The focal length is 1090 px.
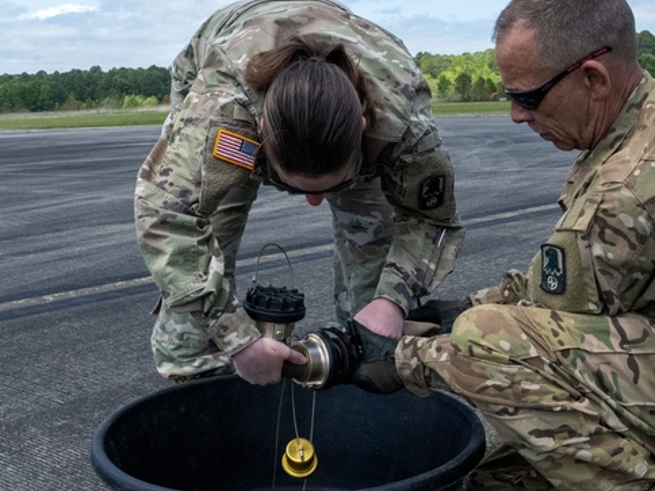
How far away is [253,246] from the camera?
8274mm

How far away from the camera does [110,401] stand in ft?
14.3

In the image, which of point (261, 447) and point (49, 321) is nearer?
point (261, 447)

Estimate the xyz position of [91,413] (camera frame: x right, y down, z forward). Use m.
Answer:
(-0.90, 0.64, 4.22)

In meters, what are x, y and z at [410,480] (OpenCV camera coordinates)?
(0.19, 0.52, 2.41)

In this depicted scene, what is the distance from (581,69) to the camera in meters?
2.57

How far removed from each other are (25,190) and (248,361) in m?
11.0

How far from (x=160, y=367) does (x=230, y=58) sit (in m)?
0.97

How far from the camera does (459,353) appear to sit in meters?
2.58

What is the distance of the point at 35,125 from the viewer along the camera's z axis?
38.3m

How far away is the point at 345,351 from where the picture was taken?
2.74 m

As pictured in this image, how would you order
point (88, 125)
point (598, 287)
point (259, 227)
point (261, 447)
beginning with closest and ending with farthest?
point (598, 287), point (261, 447), point (259, 227), point (88, 125)

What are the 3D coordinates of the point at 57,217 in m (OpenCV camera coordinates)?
(-2.54, -0.27, 10.41)

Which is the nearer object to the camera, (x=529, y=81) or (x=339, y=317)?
(x=529, y=81)

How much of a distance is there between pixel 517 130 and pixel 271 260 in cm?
1776

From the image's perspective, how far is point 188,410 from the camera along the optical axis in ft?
10.8

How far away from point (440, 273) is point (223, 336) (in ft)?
3.02

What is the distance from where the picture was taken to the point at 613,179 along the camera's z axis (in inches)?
96.0

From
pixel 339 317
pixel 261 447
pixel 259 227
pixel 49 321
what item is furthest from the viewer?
pixel 259 227

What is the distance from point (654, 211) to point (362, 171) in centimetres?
115

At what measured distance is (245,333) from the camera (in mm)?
2905

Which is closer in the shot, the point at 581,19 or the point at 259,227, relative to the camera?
the point at 581,19

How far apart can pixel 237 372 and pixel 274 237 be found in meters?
5.87
